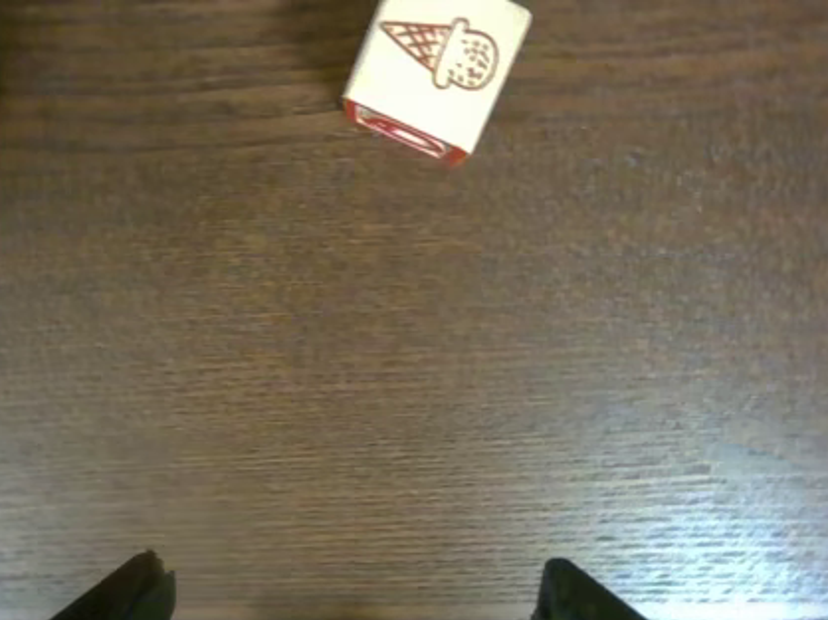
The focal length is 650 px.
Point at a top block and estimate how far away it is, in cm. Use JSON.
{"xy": [440, 42], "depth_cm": 13.3}
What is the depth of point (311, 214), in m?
0.172
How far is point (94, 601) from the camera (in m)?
0.076
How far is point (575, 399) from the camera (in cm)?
18.0
